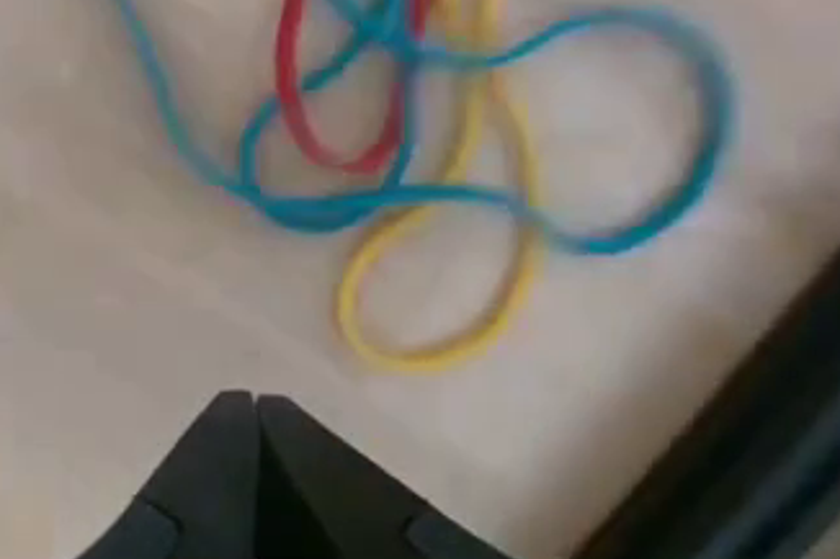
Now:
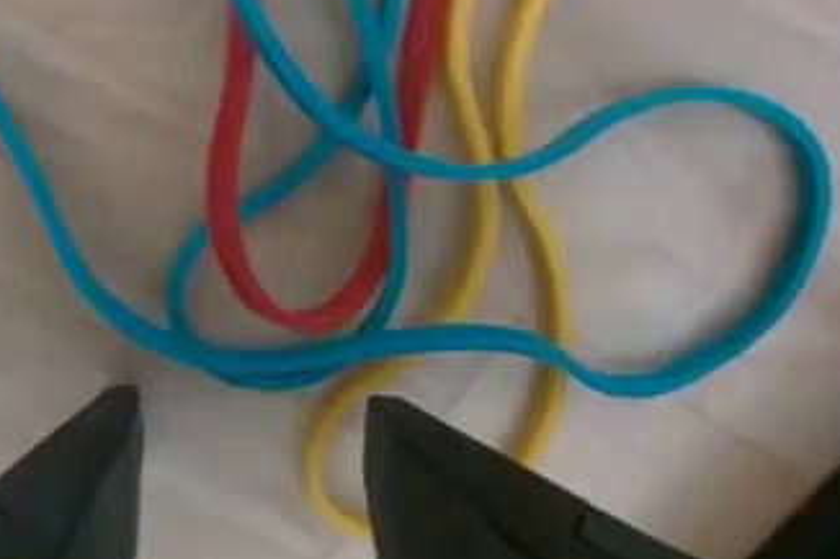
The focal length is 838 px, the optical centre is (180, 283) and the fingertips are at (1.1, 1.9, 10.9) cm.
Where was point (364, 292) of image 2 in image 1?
[384, 155]
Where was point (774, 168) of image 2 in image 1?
[690, 85]
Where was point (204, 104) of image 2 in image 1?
[273, 11]
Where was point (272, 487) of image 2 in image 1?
[309, 321]
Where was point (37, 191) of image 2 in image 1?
[152, 77]
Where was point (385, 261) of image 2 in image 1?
[397, 134]
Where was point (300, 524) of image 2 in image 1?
[328, 356]
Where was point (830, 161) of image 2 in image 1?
[737, 79]
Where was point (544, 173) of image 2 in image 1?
[516, 65]
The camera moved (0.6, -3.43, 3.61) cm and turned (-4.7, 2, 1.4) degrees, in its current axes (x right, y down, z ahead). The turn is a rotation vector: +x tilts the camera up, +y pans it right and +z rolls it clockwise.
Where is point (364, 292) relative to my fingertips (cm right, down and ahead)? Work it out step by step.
Same point in image 1: (384, 155)
Lens distortion: small
Corrected for the turn = (384, 155) rotated by (4.7, -2, -1.4) degrees = (352, 80)
Parallax in y = 80 - 292 = -212 px
Pixels from centre = 80 - 283 = -203 px
Depth = (focal length * move down - pixels from centre * move ahead) / parallax = (838 * (-3.43) - (-203) * 3.61) / (-212) = (-2874.34 - (-732.83)) / (-212) = -2141.51 / (-212) = 10.1 cm
Right of the camera = (x - centre x) * depth / focal length = (364 - 180) * 10.1 / 838 = 2.2 cm
Down from the camera = (y - centre y) * depth / focal length = (292 - 283) * 10.1 / 838 = 0.1 cm
Offset = (right, down, depth) - fingertips = (2.2, 0.1, 10.1) - (1.1, 1.9, 10.9) = (1.1, -1.8, -0.8) cm
Is that point where the fingertips would close? no
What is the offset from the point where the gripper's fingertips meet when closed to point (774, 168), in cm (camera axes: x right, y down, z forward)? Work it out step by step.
Same point in image 1: (690, 85)
Lens distortion: small
Corrected for the turn = (690, 85) rotated by (4.7, -2, -1.4) degrees = (656, 3)
Parallax in y = 3 - 168 = -165 px
Pixels from centre = 3 - 283 = -280 px
Depth = (focal length * move down - pixels from centre * move ahead) / parallax = (838 * (-3.43) - (-280) * 3.61) / (-165) = (-2874.34 - (-1010.8)) / (-165) = -1863.54 / (-165) = 11.3 cm
Right of the camera = (x - centre x) * depth / focal length = (774 - 180) * 11.3 / 838 = 8.0 cm
Down from the camera = (y - centre y) * depth / focal length = (168 - 283) * 11.3 / 838 = -1.6 cm
Offset = (right, down, depth) - fingertips = (8.0, -1.6, 11.3) - (1.1, 1.9, 10.9) = (6.9, -3.5, 0.4) cm
Is that point where the fingertips would close? no
